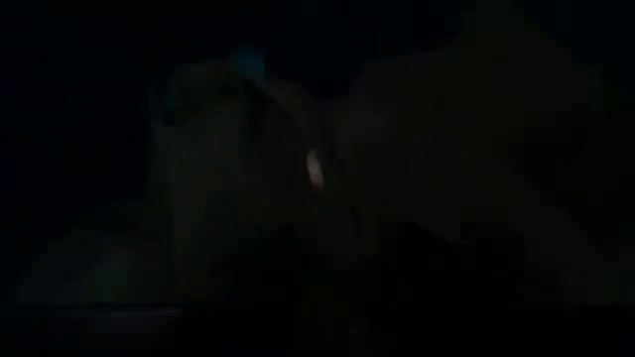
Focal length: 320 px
From the viewpoint of this photo, the spot at pixel [45, 320] is 0.035 m away.
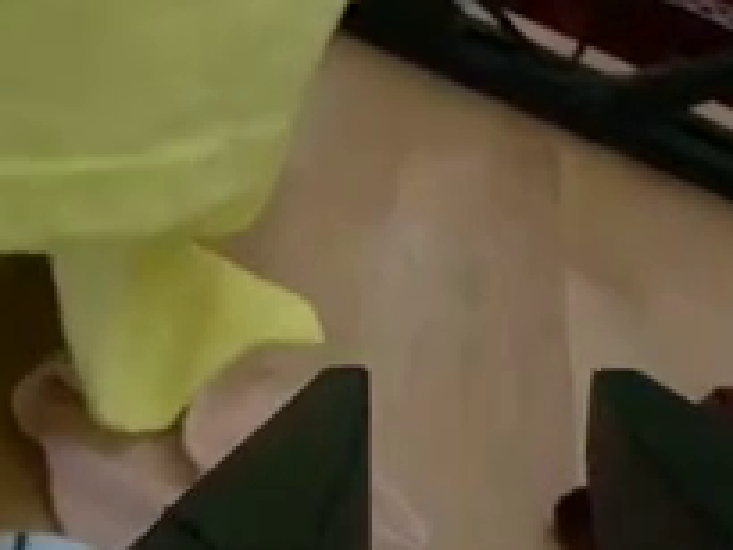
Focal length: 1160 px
From the viewpoint of this photo, the spot at pixel [463, 351] is 0.454 m away.
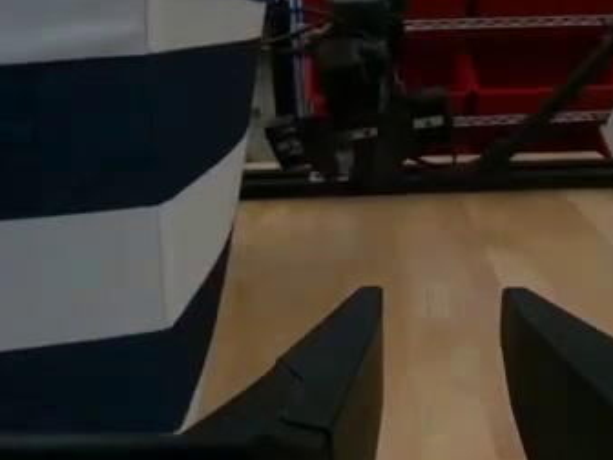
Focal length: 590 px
From the viewpoint of this photo, the spot at pixel [389, 415] is 0.360 m away.
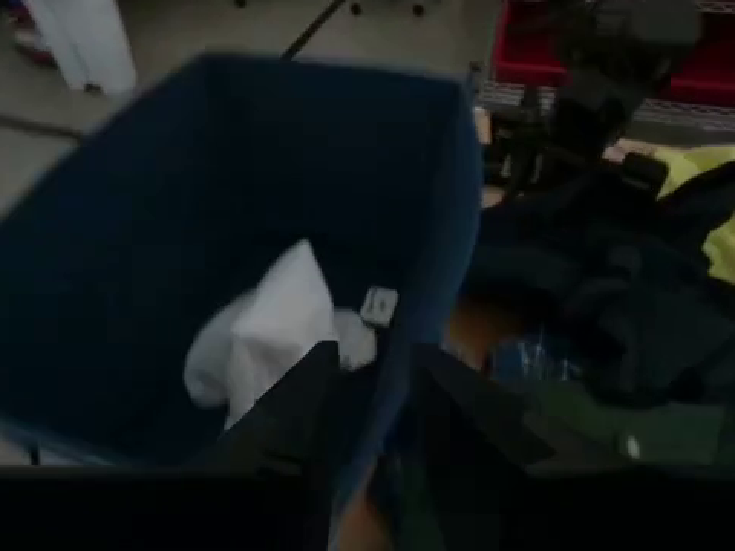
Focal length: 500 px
From the viewpoint of this photo, the spot at pixel [493, 441] is 0.066 m away.
